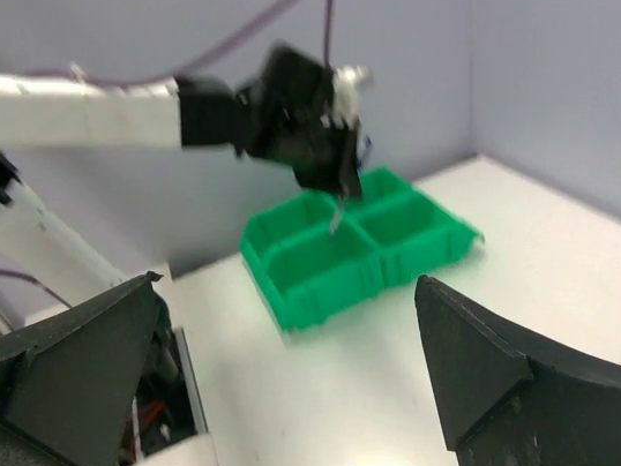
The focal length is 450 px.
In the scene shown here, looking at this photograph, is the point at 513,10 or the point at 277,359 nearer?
the point at 277,359

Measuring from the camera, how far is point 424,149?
3.225ft

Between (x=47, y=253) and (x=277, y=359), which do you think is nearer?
(x=47, y=253)

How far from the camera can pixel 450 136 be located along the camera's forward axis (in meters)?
0.994

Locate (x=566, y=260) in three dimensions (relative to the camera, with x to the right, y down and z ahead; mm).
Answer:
(380, 40, 676)

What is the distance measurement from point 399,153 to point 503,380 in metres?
0.912

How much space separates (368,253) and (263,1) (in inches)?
17.08

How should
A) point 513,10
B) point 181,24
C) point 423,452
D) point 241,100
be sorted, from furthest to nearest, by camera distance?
point 513,10 → point 181,24 → point 423,452 → point 241,100

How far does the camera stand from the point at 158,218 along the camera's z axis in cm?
82.0

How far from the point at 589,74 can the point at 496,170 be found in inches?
10.26

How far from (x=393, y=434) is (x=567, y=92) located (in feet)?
1.991

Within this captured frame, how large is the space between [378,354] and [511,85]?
1.894ft

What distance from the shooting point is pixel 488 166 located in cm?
94.0

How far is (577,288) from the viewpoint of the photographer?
62.8 cm

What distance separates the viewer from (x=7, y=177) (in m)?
0.431

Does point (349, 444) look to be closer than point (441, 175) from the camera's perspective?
Yes

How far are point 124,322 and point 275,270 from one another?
0.601 metres

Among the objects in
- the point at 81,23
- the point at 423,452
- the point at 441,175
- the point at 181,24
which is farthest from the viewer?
the point at 441,175

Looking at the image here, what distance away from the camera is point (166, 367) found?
1.942ft

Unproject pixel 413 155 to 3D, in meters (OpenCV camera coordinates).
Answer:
(0.222, -0.168, 0.979)

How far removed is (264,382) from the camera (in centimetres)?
60.5

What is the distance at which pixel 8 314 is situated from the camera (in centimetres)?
79.0

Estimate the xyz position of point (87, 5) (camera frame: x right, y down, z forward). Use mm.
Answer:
(-316, -322, 624)
